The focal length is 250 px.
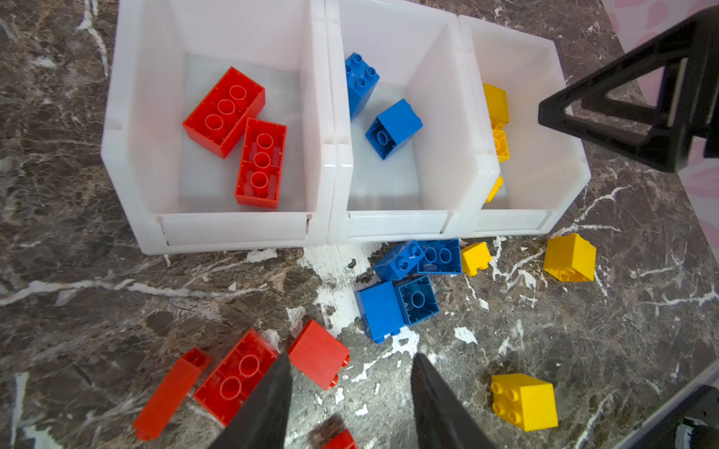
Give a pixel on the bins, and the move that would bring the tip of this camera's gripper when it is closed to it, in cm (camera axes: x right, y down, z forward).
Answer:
[233,233], offset (-7.9, -4.5, 7.8)

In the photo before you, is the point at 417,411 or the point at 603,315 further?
the point at 603,315

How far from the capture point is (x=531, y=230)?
26.0 cm

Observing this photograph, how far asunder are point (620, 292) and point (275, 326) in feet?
1.412

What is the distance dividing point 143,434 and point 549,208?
1.184 ft

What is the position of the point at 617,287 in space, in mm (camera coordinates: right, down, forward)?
(347, 77, 328)

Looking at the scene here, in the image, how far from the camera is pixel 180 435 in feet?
0.564

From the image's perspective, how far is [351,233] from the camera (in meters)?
0.198

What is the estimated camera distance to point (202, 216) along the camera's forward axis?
0.535 feet

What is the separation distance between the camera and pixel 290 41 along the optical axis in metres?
0.222

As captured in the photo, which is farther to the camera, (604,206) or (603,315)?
(604,206)

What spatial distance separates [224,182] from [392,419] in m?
0.234

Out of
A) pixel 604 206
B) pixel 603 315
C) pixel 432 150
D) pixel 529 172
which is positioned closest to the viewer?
pixel 432 150

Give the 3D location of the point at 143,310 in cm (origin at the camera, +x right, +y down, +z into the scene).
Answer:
(-14.7, 5.8, 18.0)

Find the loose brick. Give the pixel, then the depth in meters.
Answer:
[318,352], 0.193 meters

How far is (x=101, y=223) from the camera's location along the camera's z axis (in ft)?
0.602

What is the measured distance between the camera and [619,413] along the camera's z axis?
0.939ft

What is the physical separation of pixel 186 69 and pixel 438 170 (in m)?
0.241

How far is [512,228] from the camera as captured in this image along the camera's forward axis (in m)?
0.249
